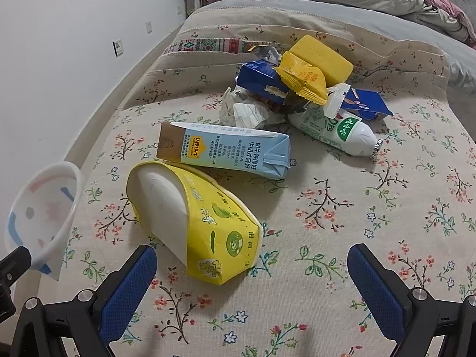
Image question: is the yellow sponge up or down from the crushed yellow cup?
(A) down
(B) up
(B) up
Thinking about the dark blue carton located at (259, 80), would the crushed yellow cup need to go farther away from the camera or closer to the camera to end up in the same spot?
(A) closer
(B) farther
(B) farther
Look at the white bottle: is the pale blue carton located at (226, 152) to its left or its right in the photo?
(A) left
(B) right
(A) left
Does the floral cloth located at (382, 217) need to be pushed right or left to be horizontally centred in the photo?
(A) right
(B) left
(B) left
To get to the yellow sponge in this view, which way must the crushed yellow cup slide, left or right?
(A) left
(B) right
(B) right
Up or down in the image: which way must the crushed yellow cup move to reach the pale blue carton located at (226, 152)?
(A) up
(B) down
(A) up
